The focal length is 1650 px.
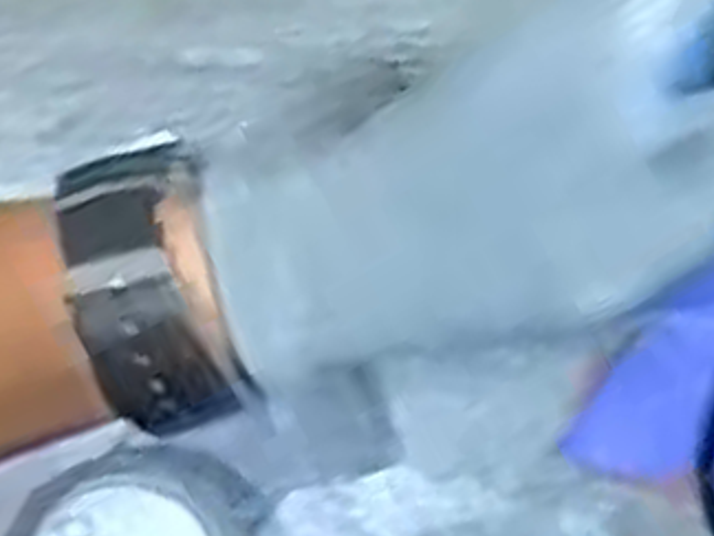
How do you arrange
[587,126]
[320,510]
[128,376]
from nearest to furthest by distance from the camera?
[587,126]
[128,376]
[320,510]

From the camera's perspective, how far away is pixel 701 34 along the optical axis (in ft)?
1.05

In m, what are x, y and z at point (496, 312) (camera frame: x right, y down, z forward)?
(0.027, 0.009, 0.321)

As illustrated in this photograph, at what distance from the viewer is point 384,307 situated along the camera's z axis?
0.33 metres

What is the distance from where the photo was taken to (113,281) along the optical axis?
33.5 cm

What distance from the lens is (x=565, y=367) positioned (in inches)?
30.20

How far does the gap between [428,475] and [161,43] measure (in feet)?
0.91

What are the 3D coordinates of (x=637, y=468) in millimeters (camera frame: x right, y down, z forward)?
(131, 94, 758)

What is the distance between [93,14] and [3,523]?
0.29 m

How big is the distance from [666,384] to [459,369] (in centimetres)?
9.8

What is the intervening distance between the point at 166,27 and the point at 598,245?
0.951 feet

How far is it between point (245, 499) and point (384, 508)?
0.06 meters

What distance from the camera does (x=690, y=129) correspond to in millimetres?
307

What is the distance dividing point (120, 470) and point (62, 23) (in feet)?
0.83

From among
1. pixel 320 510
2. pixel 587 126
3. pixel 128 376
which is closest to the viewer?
pixel 587 126

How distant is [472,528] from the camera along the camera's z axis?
763mm

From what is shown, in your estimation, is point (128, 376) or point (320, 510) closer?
point (128, 376)

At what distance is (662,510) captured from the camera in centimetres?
75.3

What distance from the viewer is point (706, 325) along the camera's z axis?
76.0cm

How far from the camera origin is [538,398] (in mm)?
771

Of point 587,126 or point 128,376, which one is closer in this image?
point 587,126

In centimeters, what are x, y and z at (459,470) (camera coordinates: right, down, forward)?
(4.8, 9.5, 77.0)
